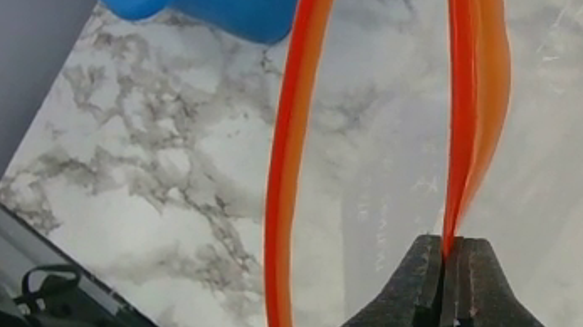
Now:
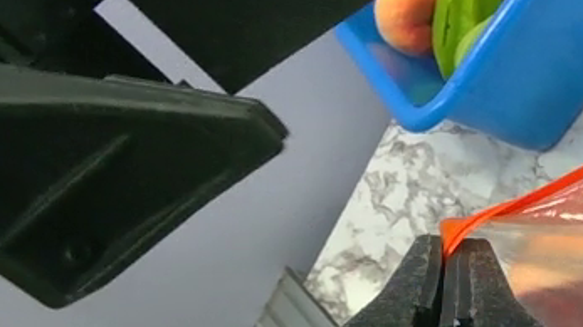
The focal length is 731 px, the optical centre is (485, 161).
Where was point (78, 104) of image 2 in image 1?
moved
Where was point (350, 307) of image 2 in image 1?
[61, 218]
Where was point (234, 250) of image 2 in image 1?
out of view
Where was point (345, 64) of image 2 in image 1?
out of view
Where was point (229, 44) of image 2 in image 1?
moved
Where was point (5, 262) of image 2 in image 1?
moved
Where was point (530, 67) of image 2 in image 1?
out of view
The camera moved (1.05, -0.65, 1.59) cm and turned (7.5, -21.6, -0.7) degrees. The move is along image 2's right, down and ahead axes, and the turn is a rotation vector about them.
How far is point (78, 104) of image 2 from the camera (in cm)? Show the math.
Same point in image 1: it moved, so can't triangulate
Estimated depth ≈ 16.1 cm
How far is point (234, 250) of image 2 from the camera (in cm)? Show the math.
Same point in image 1: out of view, so can't triangulate
Estimated depth ≈ 77.4 cm
